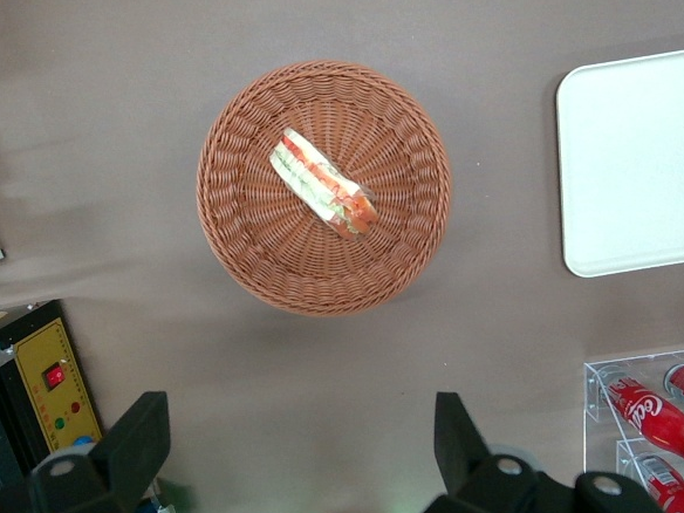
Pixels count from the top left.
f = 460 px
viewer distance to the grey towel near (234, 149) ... Grey towel not found
the sandwich z distance from camera ... 0.47 m
estimated depth of the round reddish-brown wicker basket near (231, 237) ... 0.55 m
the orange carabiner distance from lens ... Not in frame
